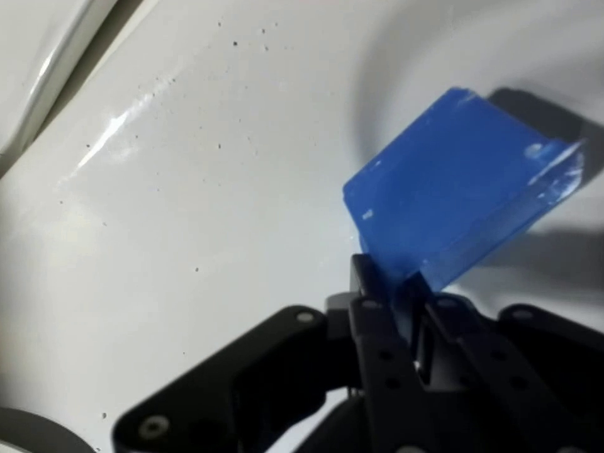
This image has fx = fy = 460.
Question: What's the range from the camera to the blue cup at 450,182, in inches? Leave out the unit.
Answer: 6.0

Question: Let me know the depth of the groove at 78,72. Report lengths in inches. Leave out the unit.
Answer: 8.9

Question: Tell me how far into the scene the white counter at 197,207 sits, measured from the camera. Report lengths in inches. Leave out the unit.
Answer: 8.6

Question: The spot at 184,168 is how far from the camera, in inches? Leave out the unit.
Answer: 8.5

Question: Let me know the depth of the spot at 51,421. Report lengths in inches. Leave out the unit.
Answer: 10.6

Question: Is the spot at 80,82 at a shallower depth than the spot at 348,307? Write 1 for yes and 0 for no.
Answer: 0

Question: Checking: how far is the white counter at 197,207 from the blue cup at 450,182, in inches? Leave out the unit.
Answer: 4.7

